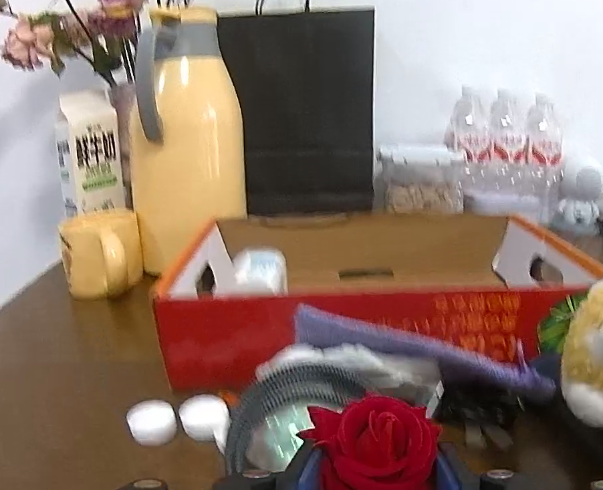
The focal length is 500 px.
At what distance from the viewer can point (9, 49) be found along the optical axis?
1.694 feet

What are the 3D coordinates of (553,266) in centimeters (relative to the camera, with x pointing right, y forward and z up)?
(22.6, 41.1, -1.4)

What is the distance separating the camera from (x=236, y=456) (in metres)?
0.210

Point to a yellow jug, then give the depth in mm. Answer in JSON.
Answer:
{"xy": [183, 151], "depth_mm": 541}

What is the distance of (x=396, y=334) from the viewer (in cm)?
24.3

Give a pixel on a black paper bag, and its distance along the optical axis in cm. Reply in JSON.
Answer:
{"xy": [310, 111], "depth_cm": 67.0}

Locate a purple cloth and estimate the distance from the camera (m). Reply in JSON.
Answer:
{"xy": [384, 345], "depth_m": 0.249}

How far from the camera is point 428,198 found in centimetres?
67.1

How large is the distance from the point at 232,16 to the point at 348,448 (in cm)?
65.6

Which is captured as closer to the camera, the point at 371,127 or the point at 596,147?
the point at 371,127

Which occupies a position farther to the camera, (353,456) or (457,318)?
(457,318)

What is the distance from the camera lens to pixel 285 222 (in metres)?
0.526

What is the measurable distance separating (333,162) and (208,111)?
0.206 m

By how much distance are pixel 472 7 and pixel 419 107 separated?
198 mm

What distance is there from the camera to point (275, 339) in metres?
0.315

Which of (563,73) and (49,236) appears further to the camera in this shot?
(49,236)

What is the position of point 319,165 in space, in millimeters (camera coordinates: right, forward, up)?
(23, 686, 110)

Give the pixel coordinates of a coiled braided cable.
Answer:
(277, 392)

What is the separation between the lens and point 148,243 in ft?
1.880

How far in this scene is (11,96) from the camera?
0.769 meters

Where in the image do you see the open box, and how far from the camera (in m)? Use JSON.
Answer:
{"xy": [223, 325], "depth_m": 0.312}

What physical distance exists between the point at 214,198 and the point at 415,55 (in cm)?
41.2

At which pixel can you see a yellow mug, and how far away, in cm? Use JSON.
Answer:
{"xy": [99, 255], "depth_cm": 51.1}
